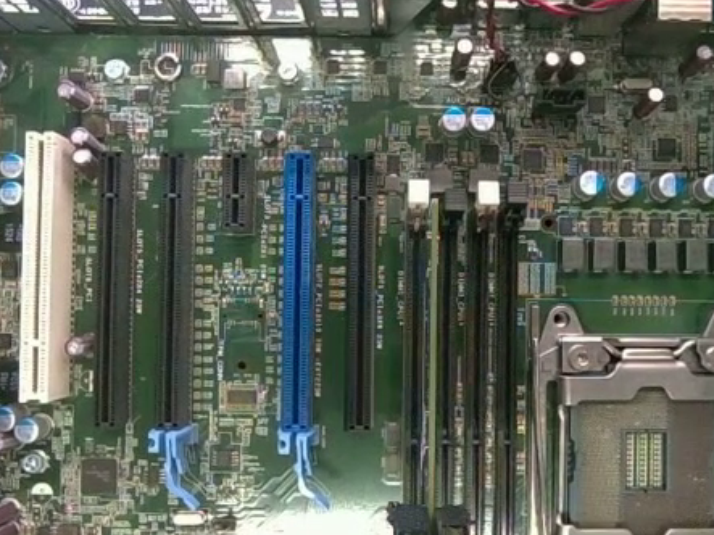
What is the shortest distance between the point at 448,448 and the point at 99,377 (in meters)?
0.118

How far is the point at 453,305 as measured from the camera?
213mm

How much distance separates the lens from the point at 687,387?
20.1 centimetres

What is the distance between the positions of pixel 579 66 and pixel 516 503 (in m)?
0.147

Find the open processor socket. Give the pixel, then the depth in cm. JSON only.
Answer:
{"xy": [640, 453], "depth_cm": 20.5}

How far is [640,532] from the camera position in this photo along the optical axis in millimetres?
203

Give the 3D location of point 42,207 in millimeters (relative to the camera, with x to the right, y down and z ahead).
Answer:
(-101, -19, 211)

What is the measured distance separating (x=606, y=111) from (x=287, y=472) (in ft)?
0.540

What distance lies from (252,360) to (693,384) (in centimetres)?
14.8

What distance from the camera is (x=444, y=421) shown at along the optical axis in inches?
8.27

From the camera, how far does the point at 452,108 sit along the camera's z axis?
0.688 ft

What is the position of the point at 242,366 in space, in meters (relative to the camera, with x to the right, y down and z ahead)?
(-0.038, 0.034, 0.216)

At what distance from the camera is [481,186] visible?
19.8 cm

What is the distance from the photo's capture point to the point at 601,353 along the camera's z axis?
0.206 metres

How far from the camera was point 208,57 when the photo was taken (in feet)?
0.733
